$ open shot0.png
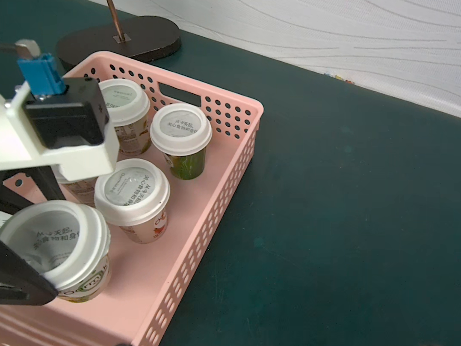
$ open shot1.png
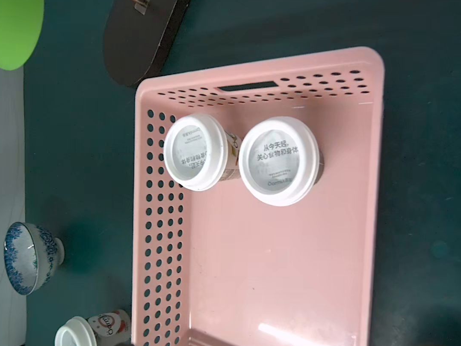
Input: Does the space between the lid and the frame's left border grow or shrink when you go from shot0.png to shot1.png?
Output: grow
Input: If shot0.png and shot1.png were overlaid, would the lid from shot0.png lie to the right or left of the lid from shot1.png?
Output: left
